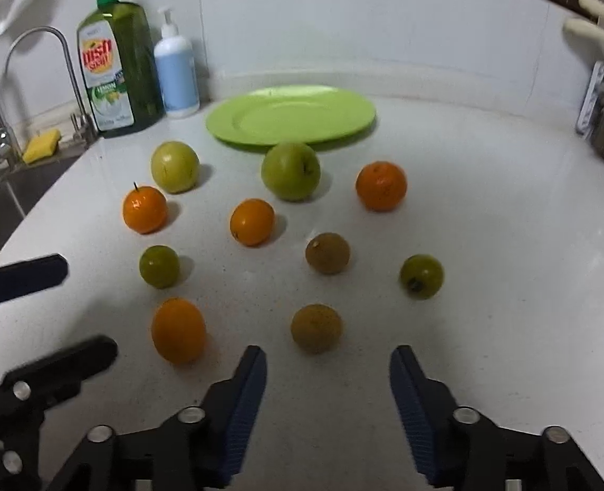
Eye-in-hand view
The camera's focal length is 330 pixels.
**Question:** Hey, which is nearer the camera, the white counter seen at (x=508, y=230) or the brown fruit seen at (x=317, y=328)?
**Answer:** The brown fruit

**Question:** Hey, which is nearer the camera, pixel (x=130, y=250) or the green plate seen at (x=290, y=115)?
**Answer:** Pixel (x=130, y=250)

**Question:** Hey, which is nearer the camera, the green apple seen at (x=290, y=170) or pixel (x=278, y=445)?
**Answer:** Pixel (x=278, y=445)

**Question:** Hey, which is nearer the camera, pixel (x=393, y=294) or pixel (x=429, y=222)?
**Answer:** Pixel (x=393, y=294)

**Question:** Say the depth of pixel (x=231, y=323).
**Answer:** 7.6 in

